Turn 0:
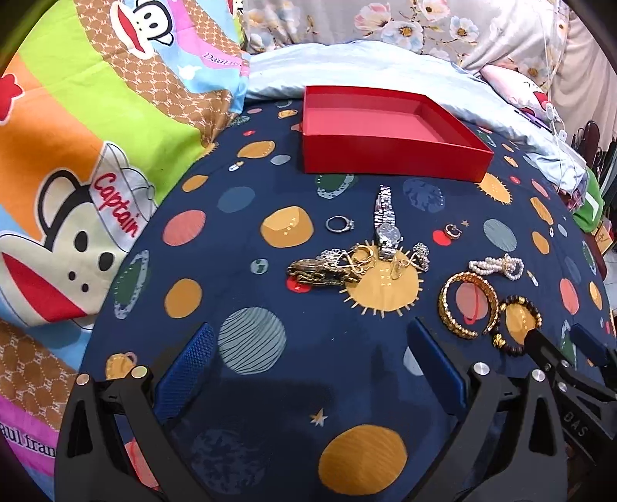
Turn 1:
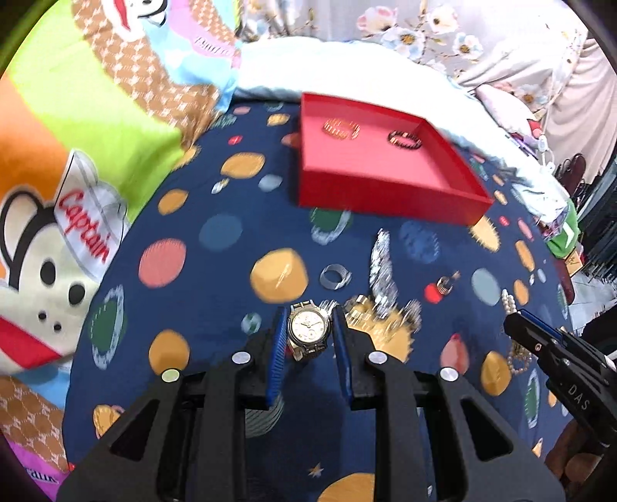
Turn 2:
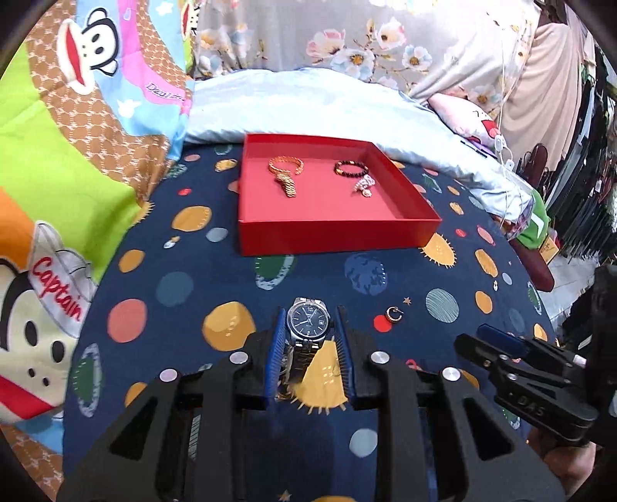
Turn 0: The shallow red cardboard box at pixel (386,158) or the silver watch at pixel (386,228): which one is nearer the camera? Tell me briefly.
Should be the silver watch.
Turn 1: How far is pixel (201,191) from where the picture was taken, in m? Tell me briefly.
Roughly 0.236 m.
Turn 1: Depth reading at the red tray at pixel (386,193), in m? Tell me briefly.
0.225 m or so.
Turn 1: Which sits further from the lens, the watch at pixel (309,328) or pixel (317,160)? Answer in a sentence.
That would be pixel (317,160).
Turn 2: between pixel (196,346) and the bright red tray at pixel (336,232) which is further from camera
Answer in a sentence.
That would be the bright red tray at pixel (336,232).
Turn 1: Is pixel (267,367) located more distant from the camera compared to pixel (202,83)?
No
